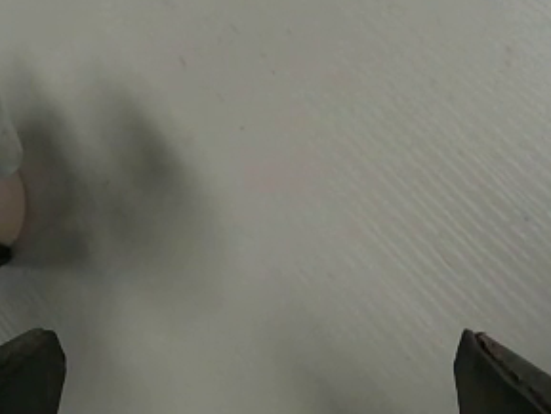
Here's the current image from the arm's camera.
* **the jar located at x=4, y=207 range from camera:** 339 mm
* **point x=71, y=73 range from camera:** 330 mm
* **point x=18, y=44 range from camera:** 347 mm
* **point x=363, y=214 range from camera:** 260 mm
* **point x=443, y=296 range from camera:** 246 mm
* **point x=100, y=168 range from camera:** 323 mm
